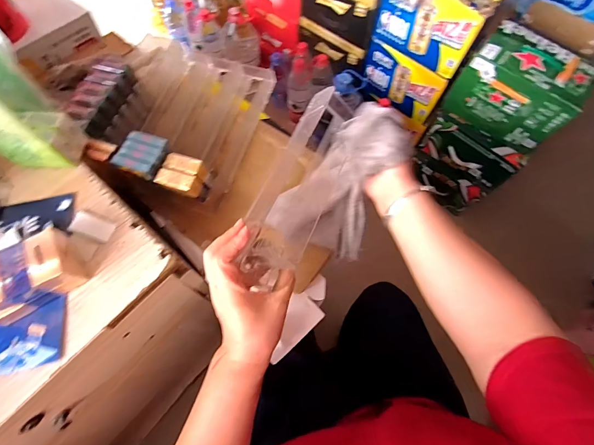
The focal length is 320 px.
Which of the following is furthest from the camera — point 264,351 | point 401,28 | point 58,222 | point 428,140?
point 428,140

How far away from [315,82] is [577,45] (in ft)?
2.722

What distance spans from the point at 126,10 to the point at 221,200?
1.653 meters

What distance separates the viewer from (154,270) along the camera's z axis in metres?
0.373

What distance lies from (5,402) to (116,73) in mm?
451

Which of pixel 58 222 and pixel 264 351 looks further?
pixel 58 222

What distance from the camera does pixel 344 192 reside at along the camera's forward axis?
1.481ft

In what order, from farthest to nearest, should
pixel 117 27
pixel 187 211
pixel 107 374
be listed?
pixel 117 27
pixel 187 211
pixel 107 374

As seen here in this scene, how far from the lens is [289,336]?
470mm

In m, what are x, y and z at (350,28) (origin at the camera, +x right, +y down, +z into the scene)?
(0.170, -0.628, 1.003)

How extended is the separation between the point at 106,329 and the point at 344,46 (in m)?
1.083

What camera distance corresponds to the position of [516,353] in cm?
28.7

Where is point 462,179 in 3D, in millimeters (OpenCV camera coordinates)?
(555, -149, 1081)

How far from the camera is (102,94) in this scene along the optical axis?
1.636ft

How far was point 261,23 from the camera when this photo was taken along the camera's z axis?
125.9 cm

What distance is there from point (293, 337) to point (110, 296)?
9.50 inches

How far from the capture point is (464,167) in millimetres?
1041

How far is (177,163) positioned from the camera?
1.447 feet

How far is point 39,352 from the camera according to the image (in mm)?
338

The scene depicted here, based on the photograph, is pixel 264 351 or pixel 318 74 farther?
pixel 318 74

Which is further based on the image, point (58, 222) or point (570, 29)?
point (570, 29)

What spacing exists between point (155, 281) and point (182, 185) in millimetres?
128

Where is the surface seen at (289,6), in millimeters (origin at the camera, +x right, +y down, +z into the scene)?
(-27, -781, 1118)
